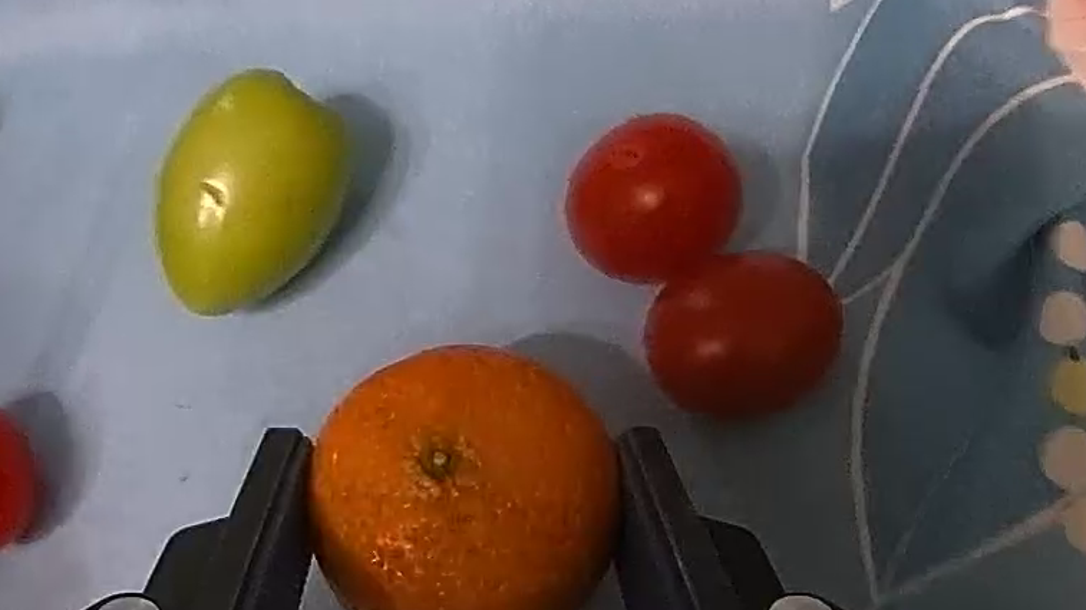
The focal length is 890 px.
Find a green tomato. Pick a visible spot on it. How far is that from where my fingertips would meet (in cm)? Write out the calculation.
Where the fingertips would meet: at (471, 468), depth: about 12.9 cm
Green tomato: at (250, 190), depth: about 14.6 cm
Ahead = object depth - fingertip depth = 14.6 - 12.9 = 1.7 cm
Right of the fingertips: about -3.7 cm
Down from the fingertips: about -4.2 cm
Straight-line distance = sqrt(ahead^2 + right^2 + down^2) = sqrt(1.7^2 + (-3.7)^2 + (-4.2)^2) = 5.8 cm
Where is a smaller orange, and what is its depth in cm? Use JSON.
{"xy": [464, 504], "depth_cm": 9.9}
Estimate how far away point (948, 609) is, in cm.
9.4
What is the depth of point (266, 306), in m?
0.162
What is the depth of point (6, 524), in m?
0.138
